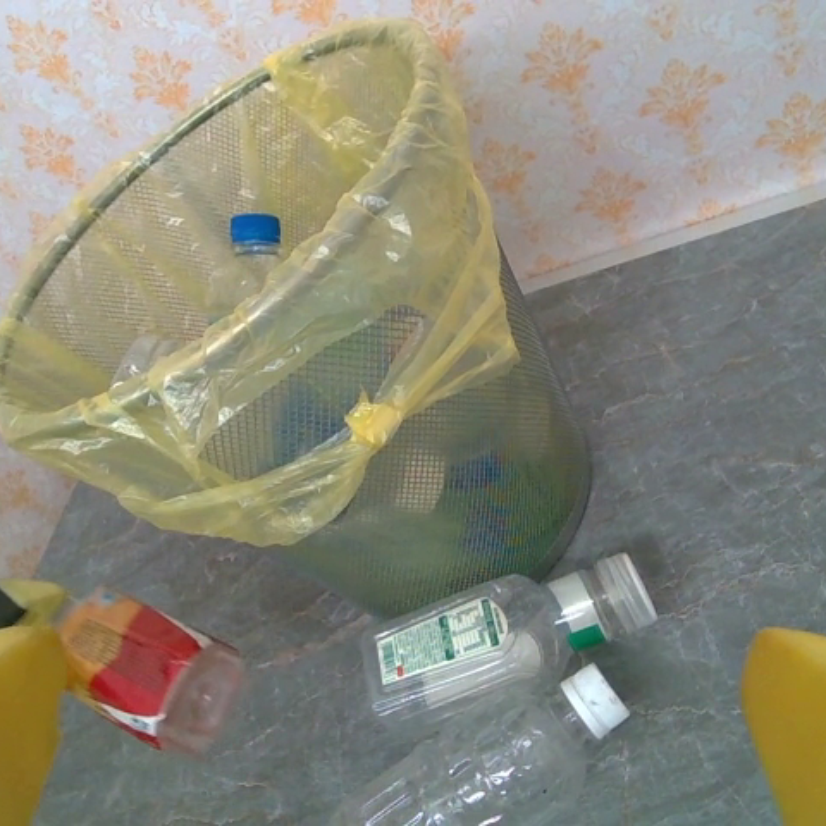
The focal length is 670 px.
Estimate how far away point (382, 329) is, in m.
0.243
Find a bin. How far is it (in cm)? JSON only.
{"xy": [527, 463], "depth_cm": 37.3}
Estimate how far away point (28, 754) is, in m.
0.085
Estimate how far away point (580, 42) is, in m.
0.475
